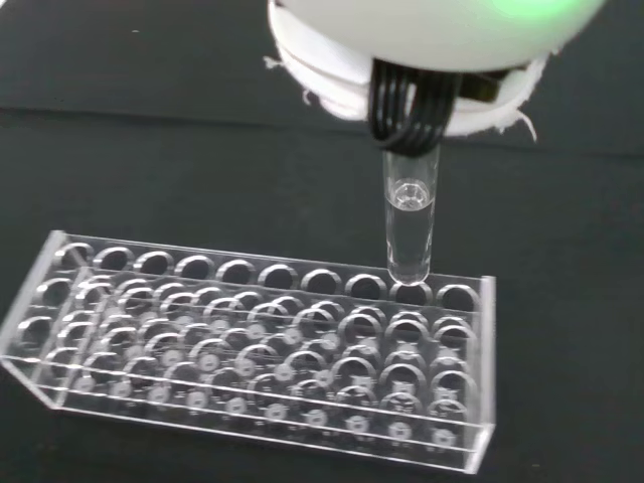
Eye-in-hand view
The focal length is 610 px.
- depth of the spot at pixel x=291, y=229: 43.0 centimetres
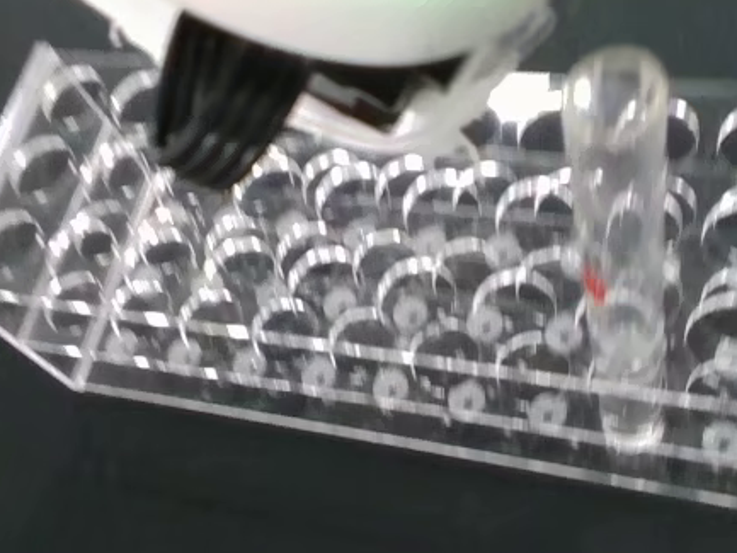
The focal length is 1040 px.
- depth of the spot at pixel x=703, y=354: 28.9 centimetres
